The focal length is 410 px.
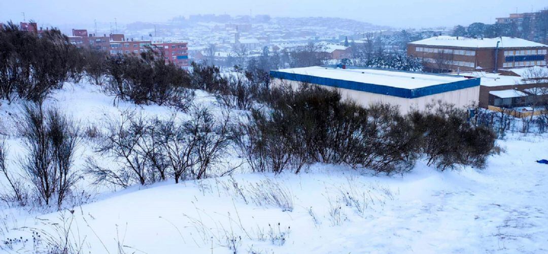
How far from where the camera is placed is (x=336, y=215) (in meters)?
5.53

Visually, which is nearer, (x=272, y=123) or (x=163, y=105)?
(x=272, y=123)

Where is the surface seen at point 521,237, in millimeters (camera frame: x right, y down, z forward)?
(3000, 1345, 4922)

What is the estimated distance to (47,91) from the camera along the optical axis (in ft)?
42.3

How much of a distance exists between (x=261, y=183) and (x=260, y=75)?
659 inches

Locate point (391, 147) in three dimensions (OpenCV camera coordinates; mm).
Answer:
(2435, 424, 8375)

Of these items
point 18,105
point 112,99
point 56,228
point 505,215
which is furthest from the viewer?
point 112,99

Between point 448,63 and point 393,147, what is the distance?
52.5 meters

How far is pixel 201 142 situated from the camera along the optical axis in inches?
295

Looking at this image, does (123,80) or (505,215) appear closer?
(505,215)

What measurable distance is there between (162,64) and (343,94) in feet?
29.0

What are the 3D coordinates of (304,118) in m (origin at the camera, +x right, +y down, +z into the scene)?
(0.61, -0.18, 8.17)

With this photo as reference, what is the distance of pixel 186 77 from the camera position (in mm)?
18094

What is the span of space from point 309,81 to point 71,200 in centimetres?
1714

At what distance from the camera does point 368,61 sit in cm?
5112

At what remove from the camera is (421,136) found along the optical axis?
9.12m

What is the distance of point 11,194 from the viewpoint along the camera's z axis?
6.30 metres

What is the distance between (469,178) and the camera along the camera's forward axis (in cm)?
908

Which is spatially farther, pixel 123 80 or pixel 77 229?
pixel 123 80

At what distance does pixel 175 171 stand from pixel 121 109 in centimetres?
760

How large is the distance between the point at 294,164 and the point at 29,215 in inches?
177

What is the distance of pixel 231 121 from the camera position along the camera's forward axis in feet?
35.7

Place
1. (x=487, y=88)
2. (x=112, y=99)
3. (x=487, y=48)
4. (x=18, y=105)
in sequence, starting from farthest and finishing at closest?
1. (x=487, y=48)
2. (x=487, y=88)
3. (x=112, y=99)
4. (x=18, y=105)
